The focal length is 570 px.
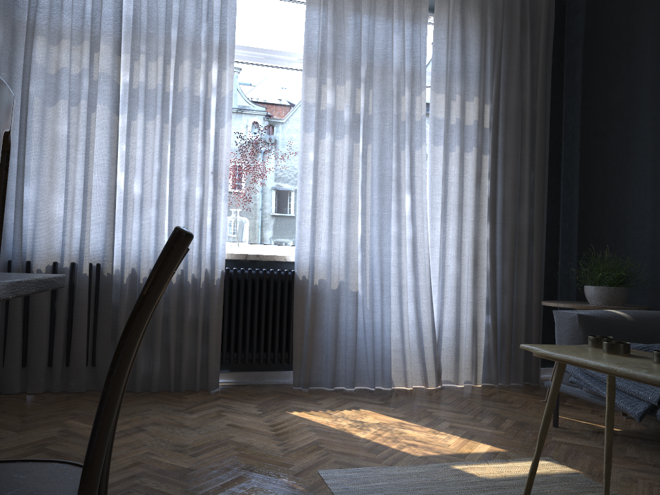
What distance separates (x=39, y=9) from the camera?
10.7 ft

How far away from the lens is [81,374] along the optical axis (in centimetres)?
326

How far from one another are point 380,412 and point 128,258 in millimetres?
1671

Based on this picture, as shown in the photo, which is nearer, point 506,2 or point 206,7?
point 206,7

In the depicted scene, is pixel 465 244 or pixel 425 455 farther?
pixel 465 244

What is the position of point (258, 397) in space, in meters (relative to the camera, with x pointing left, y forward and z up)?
(0.42, 3.31, -0.82)

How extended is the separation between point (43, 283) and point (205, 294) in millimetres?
2395

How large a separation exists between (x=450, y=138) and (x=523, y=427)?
192cm

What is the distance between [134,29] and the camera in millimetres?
3319

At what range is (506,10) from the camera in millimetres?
4028

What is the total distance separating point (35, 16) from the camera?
3.22m

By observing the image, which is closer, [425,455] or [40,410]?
[425,455]

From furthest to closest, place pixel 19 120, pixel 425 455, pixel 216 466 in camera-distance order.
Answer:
pixel 19 120 → pixel 425 455 → pixel 216 466

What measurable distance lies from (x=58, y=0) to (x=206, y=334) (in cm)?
209

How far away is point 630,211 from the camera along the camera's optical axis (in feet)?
12.0

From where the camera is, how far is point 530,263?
13.3 ft

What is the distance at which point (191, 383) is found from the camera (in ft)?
11.2

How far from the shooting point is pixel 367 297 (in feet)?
12.0

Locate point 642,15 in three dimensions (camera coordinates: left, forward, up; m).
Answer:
(-1.99, 3.63, 1.54)

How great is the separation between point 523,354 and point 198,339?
87.0 inches

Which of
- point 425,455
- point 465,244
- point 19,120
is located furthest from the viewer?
point 465,244

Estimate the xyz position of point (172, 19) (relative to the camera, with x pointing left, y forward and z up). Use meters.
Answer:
(0.94, 3.42, 1.42)

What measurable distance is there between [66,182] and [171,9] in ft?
3.91
